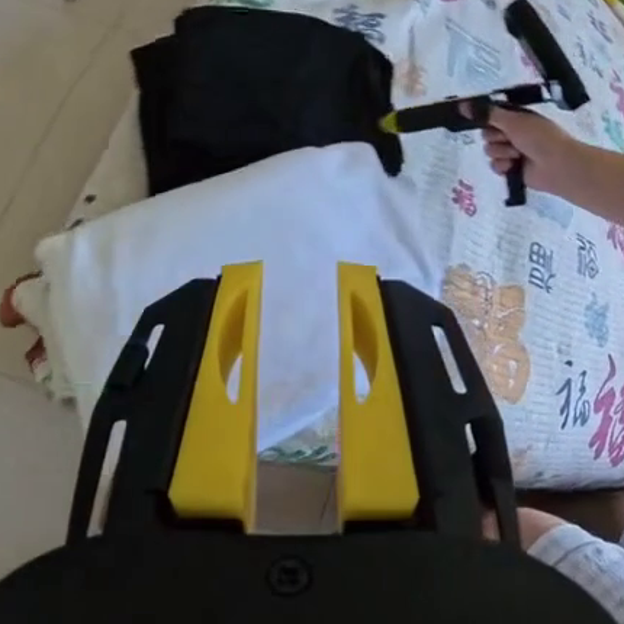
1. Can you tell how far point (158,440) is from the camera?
2.9 inches
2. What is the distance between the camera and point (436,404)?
3.2 inches
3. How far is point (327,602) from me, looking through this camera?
1.9 inches
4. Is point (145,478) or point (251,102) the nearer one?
Point (145,478)
